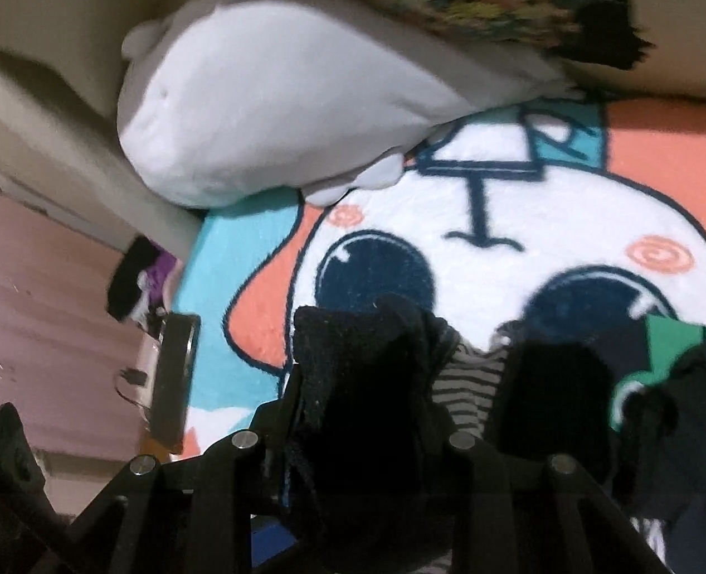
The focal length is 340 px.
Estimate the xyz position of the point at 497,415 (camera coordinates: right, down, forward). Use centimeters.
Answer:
(7.1, 6.4, 15.0)

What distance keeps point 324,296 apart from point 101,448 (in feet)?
6.067

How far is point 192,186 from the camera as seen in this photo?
0.298m

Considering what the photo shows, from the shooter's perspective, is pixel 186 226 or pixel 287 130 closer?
pixel 287 130

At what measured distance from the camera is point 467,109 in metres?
0.225

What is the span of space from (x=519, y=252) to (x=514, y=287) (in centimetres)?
2.3

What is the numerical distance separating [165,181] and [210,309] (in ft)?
0.480

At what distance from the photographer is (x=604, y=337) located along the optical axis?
0.487ft

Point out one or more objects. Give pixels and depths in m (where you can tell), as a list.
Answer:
- white plush pillow [269, 112]: 0.212 m
- blanket [547, 246]: 0.185 m
- pink cabinet [46, 319]

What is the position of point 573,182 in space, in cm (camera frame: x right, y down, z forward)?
(14.5, -6.8, 18.4)

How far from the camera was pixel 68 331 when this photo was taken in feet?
3.802

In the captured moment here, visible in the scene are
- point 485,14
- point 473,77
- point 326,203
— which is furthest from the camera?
point 326,203

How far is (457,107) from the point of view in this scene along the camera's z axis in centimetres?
22.1

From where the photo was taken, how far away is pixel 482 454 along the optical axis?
0.071 meters

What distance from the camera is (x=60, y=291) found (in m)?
1.112

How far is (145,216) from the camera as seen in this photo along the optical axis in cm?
38.2

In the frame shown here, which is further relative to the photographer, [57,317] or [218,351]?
[57,317]

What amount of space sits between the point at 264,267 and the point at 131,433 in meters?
1.773
